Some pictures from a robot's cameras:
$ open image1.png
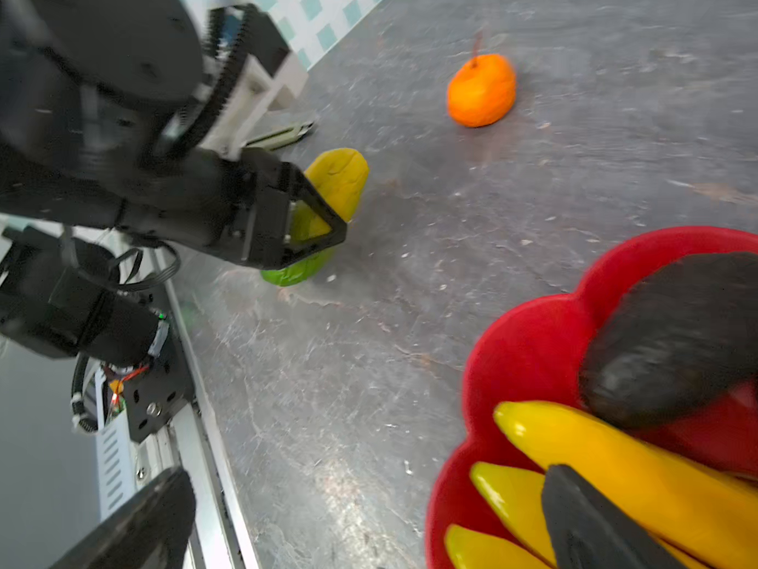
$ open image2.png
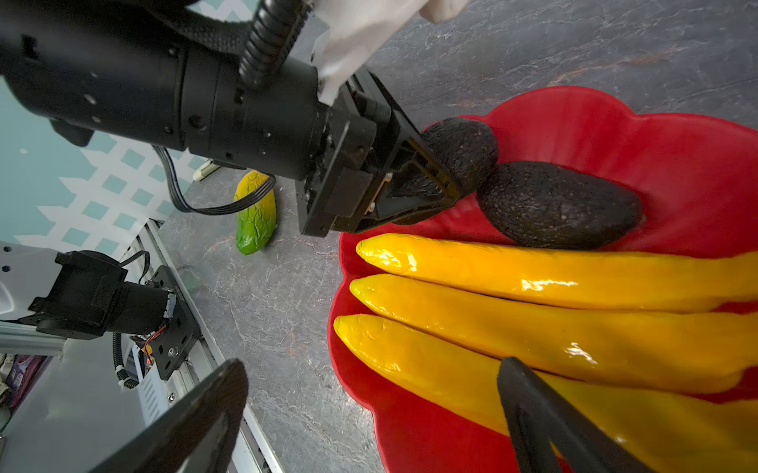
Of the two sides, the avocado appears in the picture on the right.
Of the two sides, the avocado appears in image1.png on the right.
